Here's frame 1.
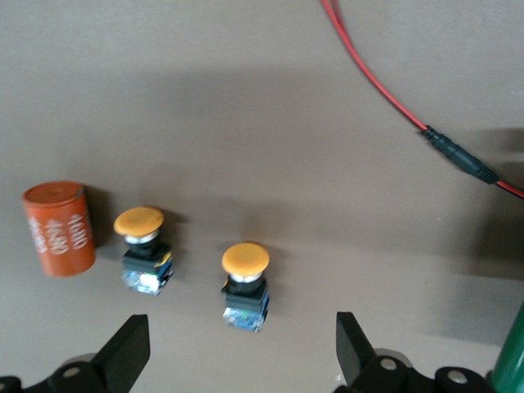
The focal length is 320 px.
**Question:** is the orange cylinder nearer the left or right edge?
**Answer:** left

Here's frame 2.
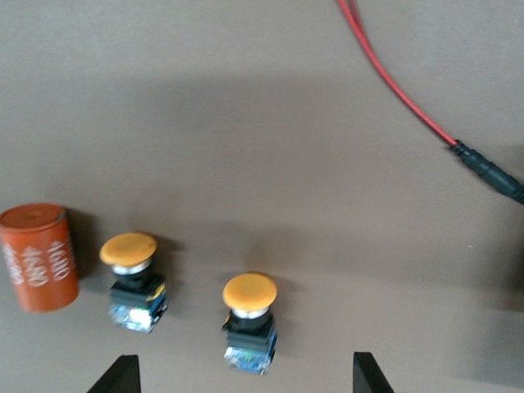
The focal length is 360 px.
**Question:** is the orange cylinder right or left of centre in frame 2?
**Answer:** left

